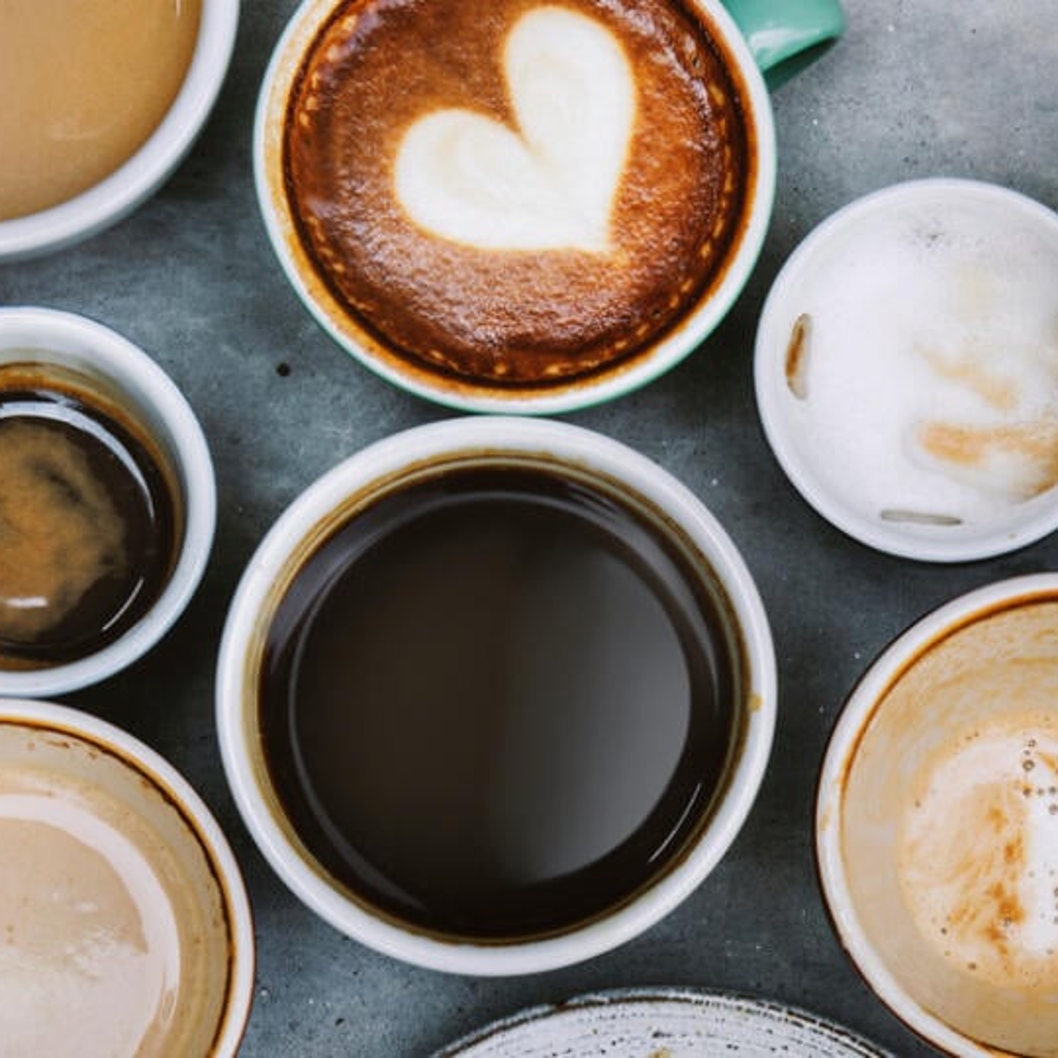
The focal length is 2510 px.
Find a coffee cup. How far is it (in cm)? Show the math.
Pixel: (494, 696)
Endpoints: (267, 861), (718, 528)
Apparent size = sqrt((718 - 267)**2 + (861 - 528)**2) = 561 px
Actual size ~ 9.3 cm
Distance = focal length * actual size / apparent size = 2510 * 9.3 / 561 = 41.6 cm
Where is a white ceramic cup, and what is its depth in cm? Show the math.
Pixel: (322, 524)
Endpoints: (259, 845), (714, 520)
Apparent size = sqrt((714 - 259)**2 + (845 - 520)**2) = 559 px
Actual size ~ 8.7 cm
Distance = focal length * actual size / apparent size = 2510 * 8.7 / 559 = 39.1 cm
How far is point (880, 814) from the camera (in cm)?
42.3
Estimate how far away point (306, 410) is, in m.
0.440
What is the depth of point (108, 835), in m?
0.417
